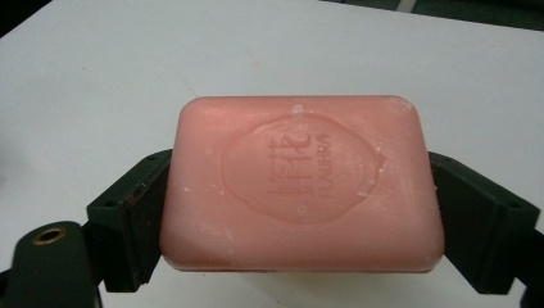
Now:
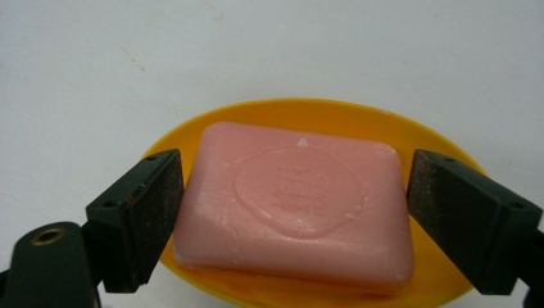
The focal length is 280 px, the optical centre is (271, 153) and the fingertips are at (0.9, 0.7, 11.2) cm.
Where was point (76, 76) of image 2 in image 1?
[146, 97]
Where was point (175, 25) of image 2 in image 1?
[223, 65]
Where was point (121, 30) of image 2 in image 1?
[183, 66]
